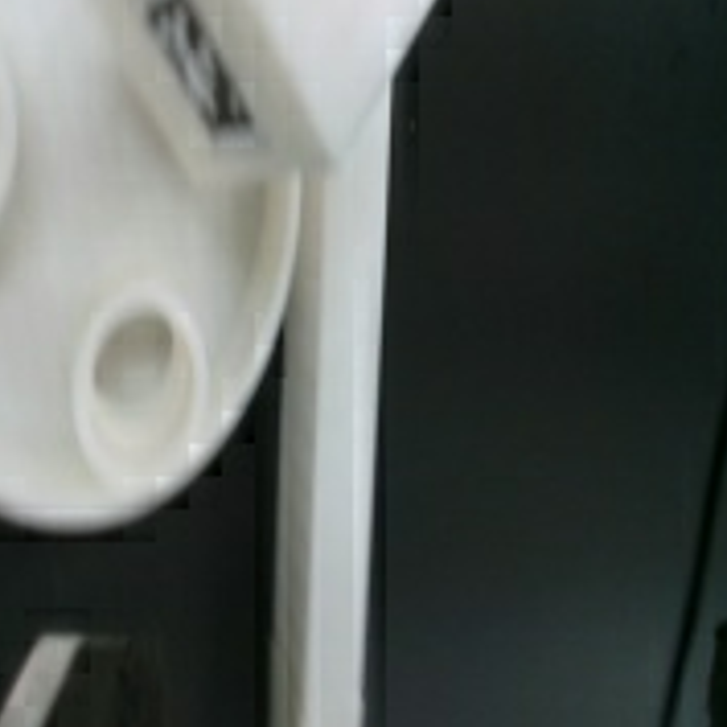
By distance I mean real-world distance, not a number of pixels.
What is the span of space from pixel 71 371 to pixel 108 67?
0.153 ft

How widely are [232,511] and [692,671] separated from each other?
0.287 meters

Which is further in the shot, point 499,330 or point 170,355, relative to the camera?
point 499,330

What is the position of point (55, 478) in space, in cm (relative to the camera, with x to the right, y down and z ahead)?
(-7.7, 1.6, 16.6)

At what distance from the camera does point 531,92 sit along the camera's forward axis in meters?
0.245

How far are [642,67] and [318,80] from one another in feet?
0.688

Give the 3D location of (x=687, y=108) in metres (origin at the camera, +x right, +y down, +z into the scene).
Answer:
(0.147, -0.065, 0.287)

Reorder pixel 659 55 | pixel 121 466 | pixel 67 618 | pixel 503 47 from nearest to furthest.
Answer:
pixel 121 466 < pixel 67 618 < pixel 503 47 < pixel 659 55

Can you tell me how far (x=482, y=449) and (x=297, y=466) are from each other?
90mm

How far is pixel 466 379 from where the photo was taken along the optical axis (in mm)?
255

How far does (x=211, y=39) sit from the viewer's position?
0.122 meters

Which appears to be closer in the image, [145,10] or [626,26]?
[145,10]

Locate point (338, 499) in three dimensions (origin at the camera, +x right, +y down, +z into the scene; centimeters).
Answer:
(-0.8, 2.3, 20.0)

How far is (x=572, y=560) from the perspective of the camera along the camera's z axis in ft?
0.997

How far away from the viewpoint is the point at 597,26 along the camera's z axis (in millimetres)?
255

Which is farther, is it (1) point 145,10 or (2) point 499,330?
(2) point 499,330

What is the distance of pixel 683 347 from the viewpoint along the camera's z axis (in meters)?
0.315

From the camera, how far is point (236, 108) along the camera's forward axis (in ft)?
0.428

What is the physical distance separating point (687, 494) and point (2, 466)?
0.315m

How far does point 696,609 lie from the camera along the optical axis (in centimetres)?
36.1

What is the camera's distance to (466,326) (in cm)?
25.0

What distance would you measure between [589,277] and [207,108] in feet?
0.621

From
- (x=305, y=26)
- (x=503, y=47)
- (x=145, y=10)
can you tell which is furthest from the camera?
(x=503, y=47)
